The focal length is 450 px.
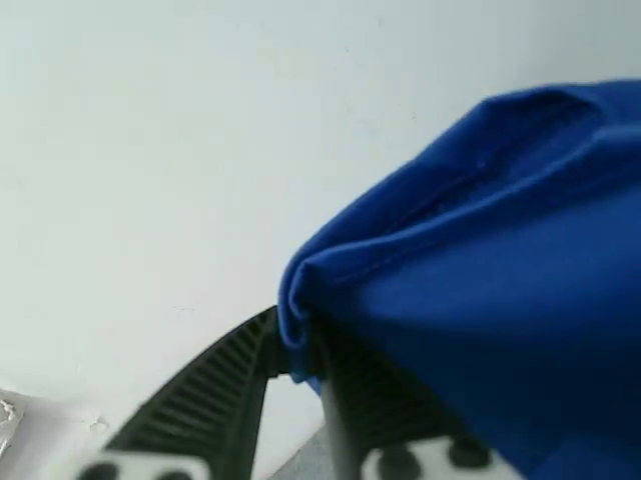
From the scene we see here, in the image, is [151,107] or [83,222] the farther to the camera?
[83,222]

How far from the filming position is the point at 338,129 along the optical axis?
0.835ft

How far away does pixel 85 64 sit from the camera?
0.265 metres

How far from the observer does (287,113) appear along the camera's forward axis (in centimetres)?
25.6

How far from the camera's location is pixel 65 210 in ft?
1.014

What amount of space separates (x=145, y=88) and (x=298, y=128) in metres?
0.093

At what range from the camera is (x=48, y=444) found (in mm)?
418

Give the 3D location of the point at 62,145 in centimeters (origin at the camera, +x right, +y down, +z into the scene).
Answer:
(-16.3, -6.1, 28.9)

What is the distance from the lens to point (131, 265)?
319mm

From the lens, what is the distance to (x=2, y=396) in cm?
38.6

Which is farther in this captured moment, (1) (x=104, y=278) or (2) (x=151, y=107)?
(1) (x=104, y=278)

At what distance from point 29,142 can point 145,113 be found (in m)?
0.086

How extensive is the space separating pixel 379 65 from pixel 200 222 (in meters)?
0.146

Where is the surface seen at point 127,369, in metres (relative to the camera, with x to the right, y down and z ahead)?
(-0.153, 0.103, 0.363)

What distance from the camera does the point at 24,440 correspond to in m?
0.418

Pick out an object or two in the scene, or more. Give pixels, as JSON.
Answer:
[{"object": "blue shirt", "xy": [481, 260]}]

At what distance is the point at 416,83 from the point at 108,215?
0.214 m
